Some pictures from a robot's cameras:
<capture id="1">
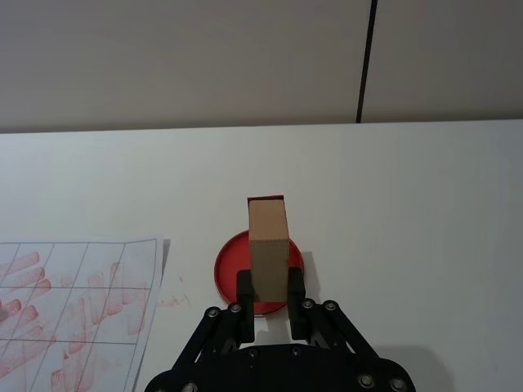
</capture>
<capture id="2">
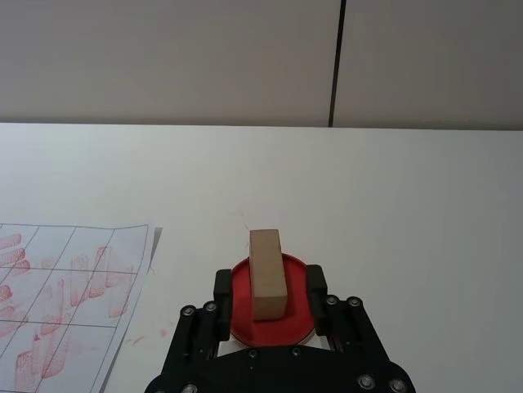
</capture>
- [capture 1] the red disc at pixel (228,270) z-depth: 23.9 cm.
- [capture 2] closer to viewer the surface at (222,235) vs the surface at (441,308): The surface at (441,308).
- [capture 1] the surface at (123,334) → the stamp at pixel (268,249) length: 16.2 cm.
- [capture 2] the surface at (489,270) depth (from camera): 24.2 cm.
